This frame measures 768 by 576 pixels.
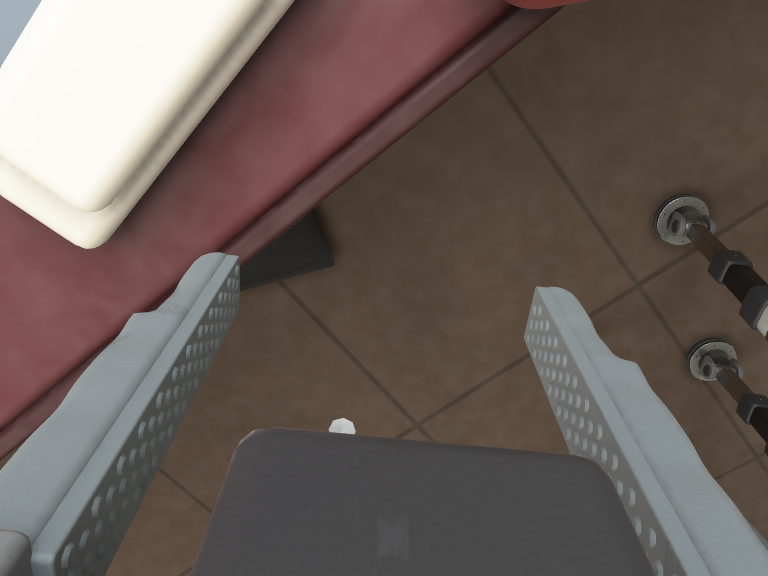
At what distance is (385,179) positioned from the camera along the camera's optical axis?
111.0 cm

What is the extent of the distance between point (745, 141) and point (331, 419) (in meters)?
0.978

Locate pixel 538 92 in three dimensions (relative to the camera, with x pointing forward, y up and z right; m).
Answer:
(1.043, 0.339, 0.268)

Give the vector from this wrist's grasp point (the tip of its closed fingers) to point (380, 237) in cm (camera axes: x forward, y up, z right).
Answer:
(98.9, 10.0, -0.7)

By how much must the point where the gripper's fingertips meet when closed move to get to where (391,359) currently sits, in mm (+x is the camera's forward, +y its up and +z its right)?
(1103, -148, 15)

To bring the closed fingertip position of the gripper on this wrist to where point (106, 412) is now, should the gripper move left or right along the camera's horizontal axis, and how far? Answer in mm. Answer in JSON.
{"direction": "left", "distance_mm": 45}

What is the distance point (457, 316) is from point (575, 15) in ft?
1.913

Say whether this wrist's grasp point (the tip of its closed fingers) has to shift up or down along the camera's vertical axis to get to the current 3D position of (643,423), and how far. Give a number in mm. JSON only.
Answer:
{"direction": "down", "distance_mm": 22}

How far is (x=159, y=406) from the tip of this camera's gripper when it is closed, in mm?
76

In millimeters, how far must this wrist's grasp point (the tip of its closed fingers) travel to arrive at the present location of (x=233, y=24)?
177

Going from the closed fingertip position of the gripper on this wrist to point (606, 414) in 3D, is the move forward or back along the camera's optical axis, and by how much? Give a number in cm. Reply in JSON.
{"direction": "back", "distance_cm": 5.5}

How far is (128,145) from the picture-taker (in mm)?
296

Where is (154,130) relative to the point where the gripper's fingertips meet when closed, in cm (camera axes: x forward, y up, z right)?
(12.8, 8.0, -11.3)

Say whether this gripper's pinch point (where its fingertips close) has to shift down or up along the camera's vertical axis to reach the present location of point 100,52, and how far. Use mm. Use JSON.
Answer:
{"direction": "up", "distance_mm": 110}

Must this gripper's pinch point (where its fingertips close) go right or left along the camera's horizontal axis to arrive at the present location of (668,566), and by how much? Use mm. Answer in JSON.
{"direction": "right", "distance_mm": 40}

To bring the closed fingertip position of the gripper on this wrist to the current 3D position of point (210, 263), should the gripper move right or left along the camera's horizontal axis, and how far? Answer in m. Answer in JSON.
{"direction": "left", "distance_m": 0.045}

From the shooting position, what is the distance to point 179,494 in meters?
1.436

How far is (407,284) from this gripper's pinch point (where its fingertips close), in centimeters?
103.1

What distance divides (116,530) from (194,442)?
137.3cm

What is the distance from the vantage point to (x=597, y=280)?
46.86 inches
